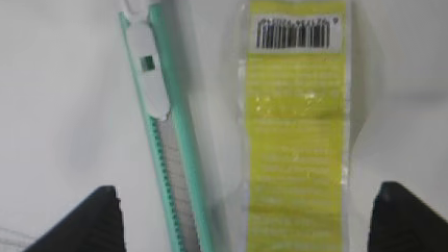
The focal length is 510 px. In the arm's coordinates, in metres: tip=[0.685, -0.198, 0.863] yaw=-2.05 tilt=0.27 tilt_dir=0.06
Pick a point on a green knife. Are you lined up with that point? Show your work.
Green knife: pixel (168, 148)
Spot straight below the gripper: (262, 134)
Offset right in the picture ≈ -0.034 m
Offset up in the picture ≈ -0.008 m
Picture right, in the arm's axes = (cos(yaw), sin(yaw)) = (cos(-2.05), sin(-2.05)) = (-0.461, -0.887)
Picture up, in the arm's axes = (-sin(yaw), cos(yaw)) = (0.887, -0.461)
Move = offset right × picture right + offset up × picture up = -0.034 × (-0.461, -0.887) + (-0.008) × (0.887, -0.461) = (0.009, 0.034) m
New position = tip + move = (0.685, -0.198) + (0.009, 0.034) = (0.694, -0.164) m
Distance to move = √(0.009² + 0.034²) = 0.035 m
Lined up (within 0.02 m)? 0.035 ≥ 0.02, so no
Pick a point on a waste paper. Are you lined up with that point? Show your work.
Waste paper: pixel (295, 175)
Spot straight below the gripper: (262, 134)
Offset right in the picture ≈ 0.012 m
Offset up in the picture ≈ -0.016 m
Picture right, in the arm's axes = (cos(yaw), sin(yaw)) = (cos(-2.05), sin(-2.05)) = (-0.461, -0.887)
Picture up, in the arm's axes = (-sin(yaw), cos(yaw)) = (0.887, -0.461)
Move = offset right × picture right + offset up × picture up = 0.012 × (-0.461, -0.887) + (-0.016) × (0.887, -0.461) = (-0.020, -0.003) m
New position = tip + move = (0.685, -0.198) + (-0.020, -0.003) = (0.665, -0.201) m
Distance to move = √((-0.020)² + (-0.003)²) = 0.02022 m
Lined up (within 0.02 m)? 0.02022 ≥ 0.02, so no
